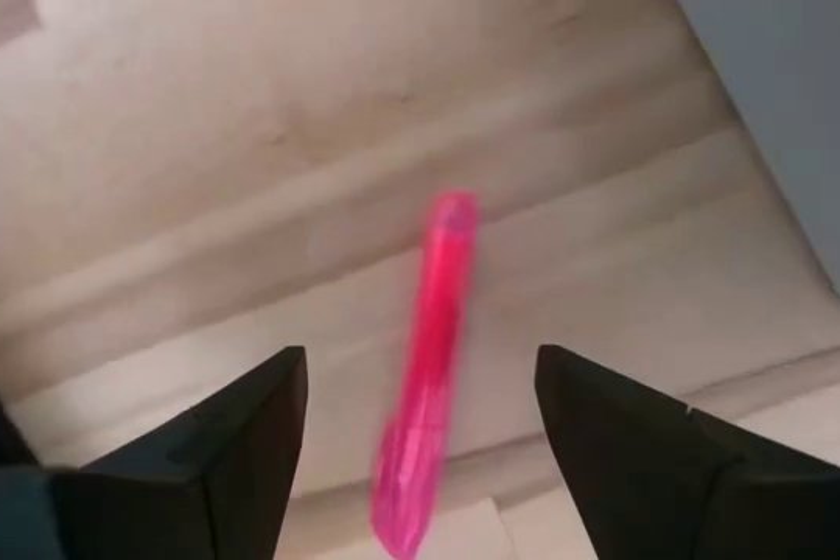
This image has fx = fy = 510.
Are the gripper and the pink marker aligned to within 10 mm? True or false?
False
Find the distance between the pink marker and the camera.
123 mm
